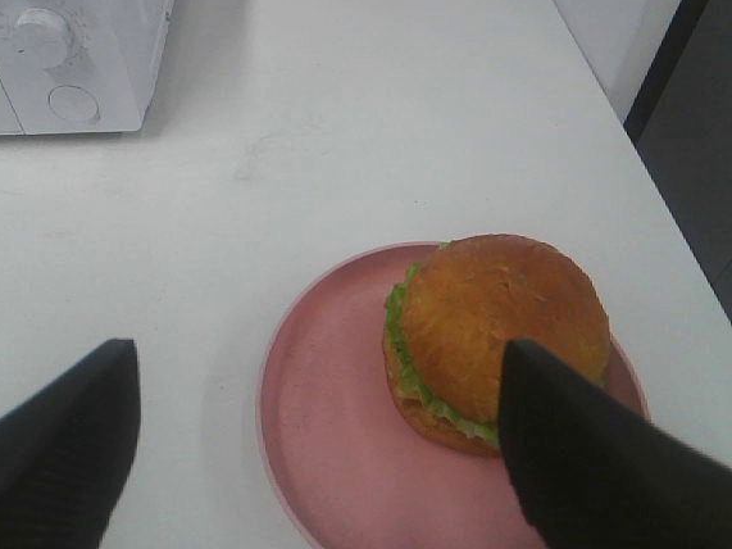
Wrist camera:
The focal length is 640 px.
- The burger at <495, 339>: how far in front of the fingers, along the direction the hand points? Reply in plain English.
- The approach-axis offset between the TCP and the burger at <495, 339> is 14.9 cm.
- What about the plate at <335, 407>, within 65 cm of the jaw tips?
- Yes.
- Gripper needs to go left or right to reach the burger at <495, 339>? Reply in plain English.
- With the gripper as reference, the burger at <495, 339> sits to the right.
